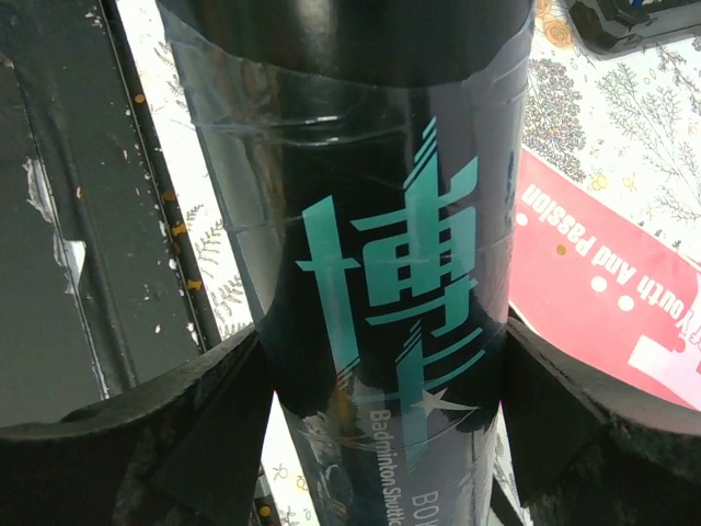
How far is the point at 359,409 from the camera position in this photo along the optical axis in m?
0.106

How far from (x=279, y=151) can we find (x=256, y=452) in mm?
86

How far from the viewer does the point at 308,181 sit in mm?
79

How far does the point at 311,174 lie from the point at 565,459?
0.070m

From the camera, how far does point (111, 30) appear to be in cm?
35.4

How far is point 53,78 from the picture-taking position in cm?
33.9

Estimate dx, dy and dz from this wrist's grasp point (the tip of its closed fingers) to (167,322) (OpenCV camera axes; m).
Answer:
(-0.129, 0.019, 0.166)

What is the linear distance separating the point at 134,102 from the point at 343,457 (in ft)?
1.037

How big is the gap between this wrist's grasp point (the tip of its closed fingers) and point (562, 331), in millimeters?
237

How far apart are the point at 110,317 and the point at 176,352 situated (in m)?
0.047

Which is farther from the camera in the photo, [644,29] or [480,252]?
[644,29]

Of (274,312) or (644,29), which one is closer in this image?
(274,312)

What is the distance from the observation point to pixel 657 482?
5.6cm

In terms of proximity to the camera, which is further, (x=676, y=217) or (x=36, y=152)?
(x=676, y=217)

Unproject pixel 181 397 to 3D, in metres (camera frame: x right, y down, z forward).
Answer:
(-0.030, 0.024, 0.087)

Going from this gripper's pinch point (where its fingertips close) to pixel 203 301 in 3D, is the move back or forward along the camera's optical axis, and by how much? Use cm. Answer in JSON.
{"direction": "forward", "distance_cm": 17.4}

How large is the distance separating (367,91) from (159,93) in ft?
1.062

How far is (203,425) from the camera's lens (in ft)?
0.303

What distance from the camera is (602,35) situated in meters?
0.381

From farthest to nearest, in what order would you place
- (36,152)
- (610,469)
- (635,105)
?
(635,105), (36,152), (610,469)

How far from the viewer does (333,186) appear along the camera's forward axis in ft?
0.259

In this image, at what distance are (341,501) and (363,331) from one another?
0.204ft

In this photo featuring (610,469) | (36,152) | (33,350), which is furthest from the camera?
(36,152)

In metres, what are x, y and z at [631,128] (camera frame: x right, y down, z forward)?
(0.248, -0.119, 0.398)

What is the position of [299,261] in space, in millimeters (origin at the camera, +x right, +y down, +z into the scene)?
(-9, 0, 88)

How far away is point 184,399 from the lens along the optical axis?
87 millimetres

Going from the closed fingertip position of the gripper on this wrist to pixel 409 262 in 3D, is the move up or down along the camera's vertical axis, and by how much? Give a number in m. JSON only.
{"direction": "up", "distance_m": 0.020}
